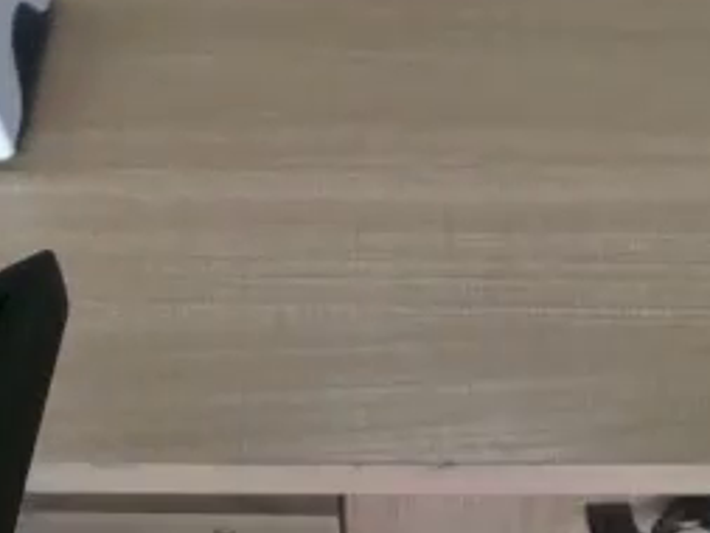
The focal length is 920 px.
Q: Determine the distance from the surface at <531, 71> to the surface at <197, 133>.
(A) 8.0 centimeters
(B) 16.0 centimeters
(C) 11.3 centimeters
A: (B)
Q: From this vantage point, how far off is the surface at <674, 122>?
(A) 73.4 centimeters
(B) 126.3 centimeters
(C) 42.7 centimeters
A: (C)
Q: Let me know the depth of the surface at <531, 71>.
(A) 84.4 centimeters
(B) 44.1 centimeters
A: (B)
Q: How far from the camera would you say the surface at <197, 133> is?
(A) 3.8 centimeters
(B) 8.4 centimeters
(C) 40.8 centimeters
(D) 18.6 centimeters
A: (C)
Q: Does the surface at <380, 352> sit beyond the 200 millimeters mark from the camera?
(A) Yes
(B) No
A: (A)
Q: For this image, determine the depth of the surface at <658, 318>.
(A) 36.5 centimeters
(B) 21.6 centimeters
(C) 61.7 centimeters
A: (A)
